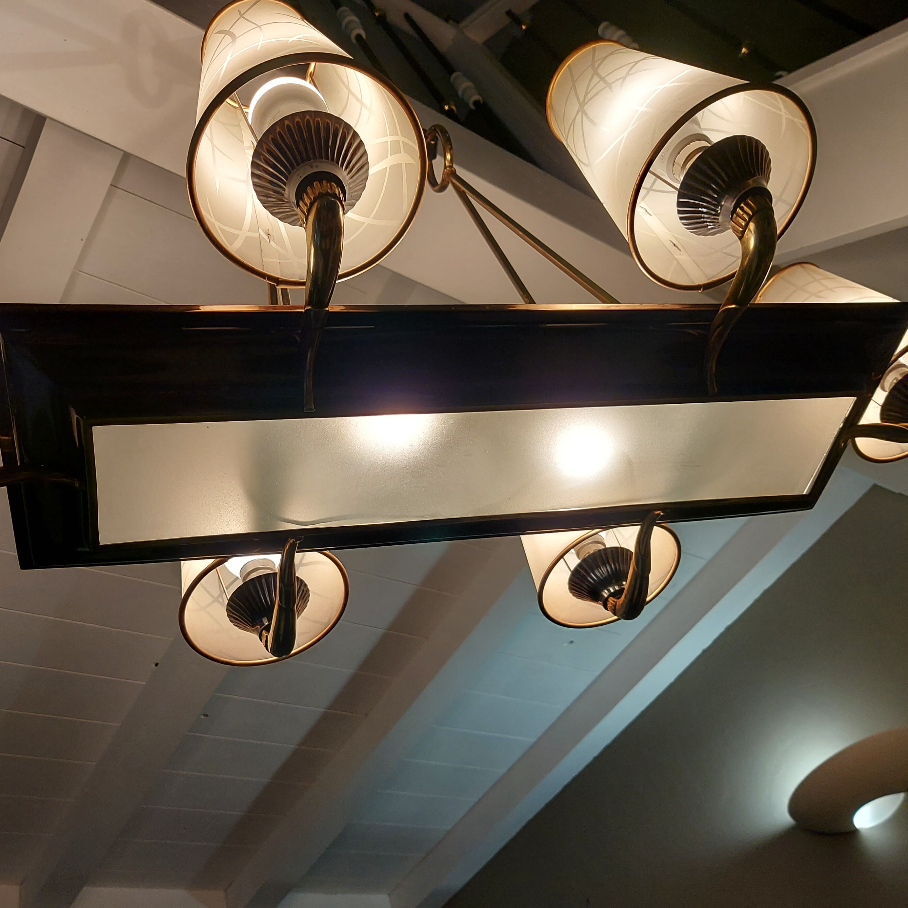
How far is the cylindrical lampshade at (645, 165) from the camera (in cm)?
71.4
